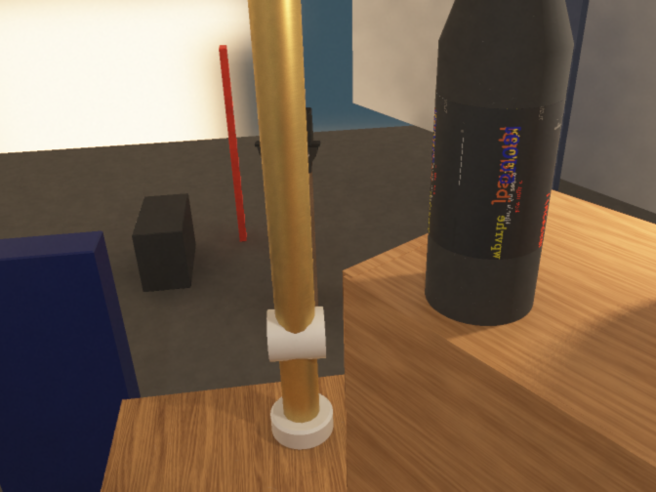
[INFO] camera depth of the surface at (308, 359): 80 cm.
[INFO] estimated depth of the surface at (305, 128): 66 cm.
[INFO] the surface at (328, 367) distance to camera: 241 cm.
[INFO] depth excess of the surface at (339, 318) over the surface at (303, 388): 188 cm.
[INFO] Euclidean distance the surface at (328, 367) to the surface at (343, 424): 154 cm.
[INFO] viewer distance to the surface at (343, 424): 89 cm.
